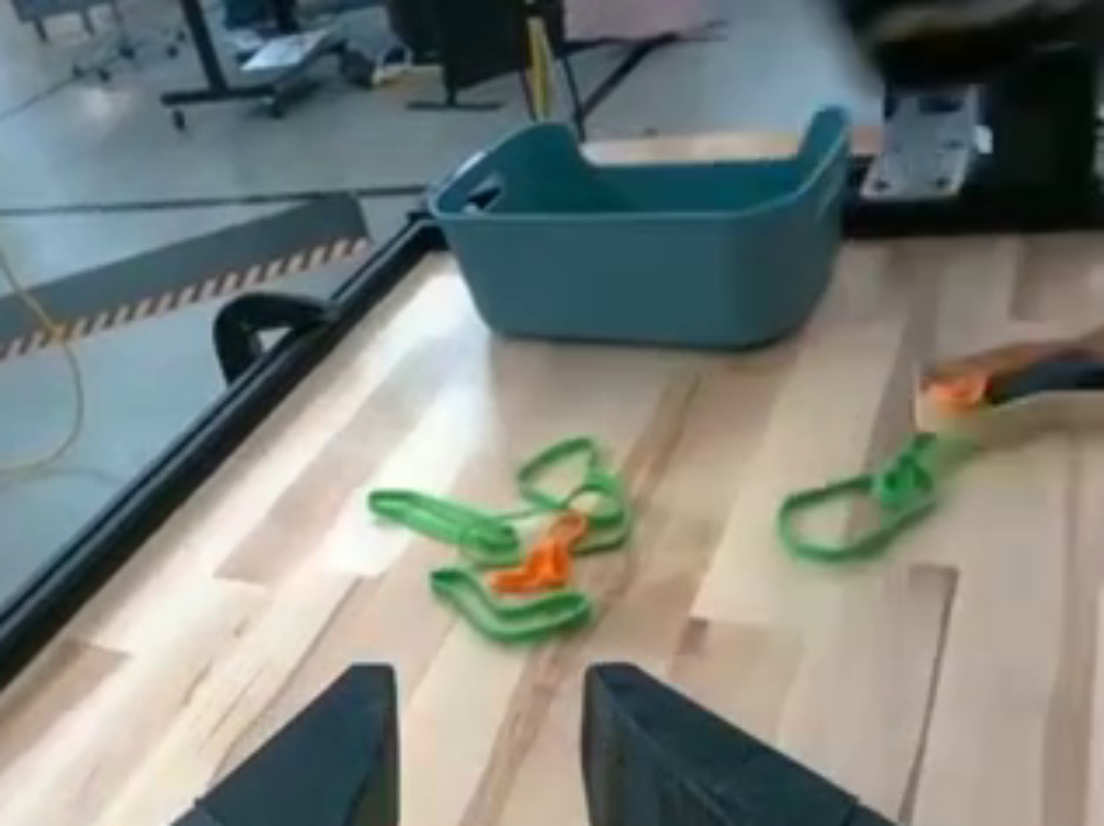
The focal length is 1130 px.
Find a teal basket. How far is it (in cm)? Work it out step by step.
Pixel: (677, 252)
Edges: (449, 248), (839, 225)
Size in pixels = √((839 - 449)² + (248 - 225)²) = 391 px
Real size ≈ 19.5 cm
Distance from the camera = focal length × real size / size in pixels = 1130 × 19.5 / 391 = 56.4 cm
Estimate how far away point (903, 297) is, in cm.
56.8
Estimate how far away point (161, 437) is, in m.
2.542
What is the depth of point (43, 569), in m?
0.533
